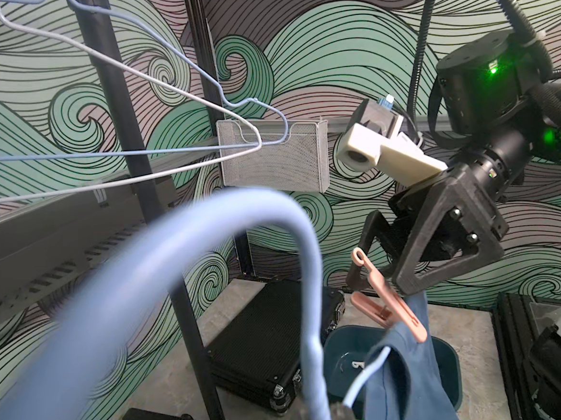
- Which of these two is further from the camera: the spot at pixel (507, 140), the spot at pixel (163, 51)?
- the spot at pixel (163, 51)
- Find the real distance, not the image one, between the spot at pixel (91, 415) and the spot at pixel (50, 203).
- ~38.3 cm
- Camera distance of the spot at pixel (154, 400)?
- ~65.7 cm
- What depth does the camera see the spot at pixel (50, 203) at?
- ~53.6 cm
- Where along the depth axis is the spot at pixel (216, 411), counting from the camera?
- ~50.1 cm
